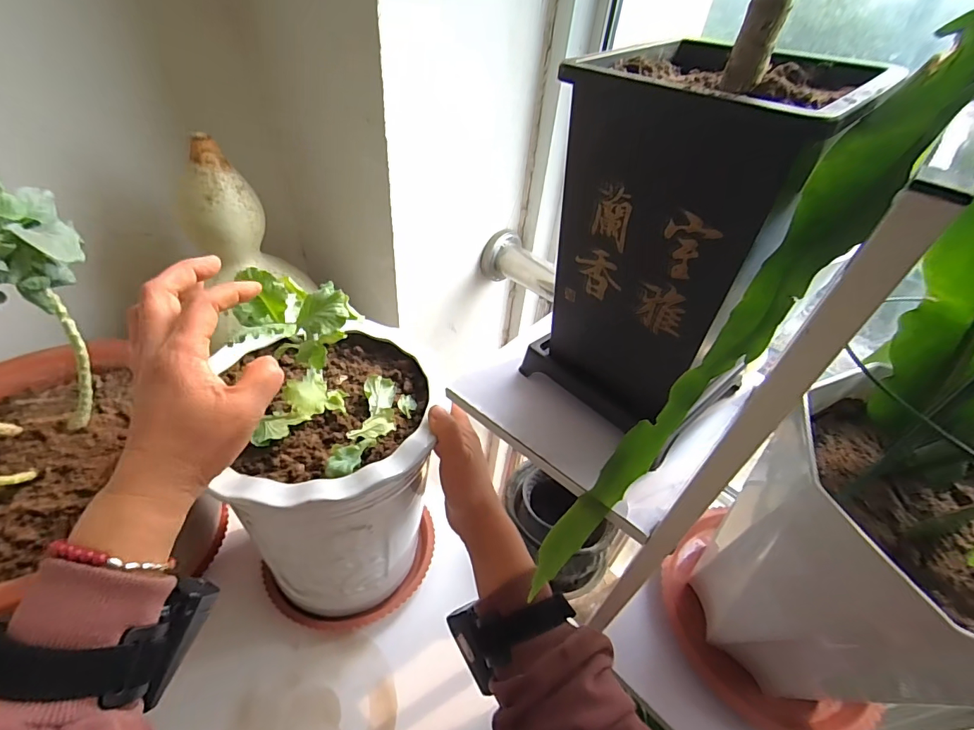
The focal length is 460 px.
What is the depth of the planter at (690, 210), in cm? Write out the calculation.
Edges: (883, 64), (620, 430)
Actual span ≈ 31.2 cm
Apparent span = sqrt((883 - 620)^2 + (430 - 64)^2) = 451 px
Distance = focal length * actual span / apparent span = 460 * 31.2 / 451 = 31.8 cm
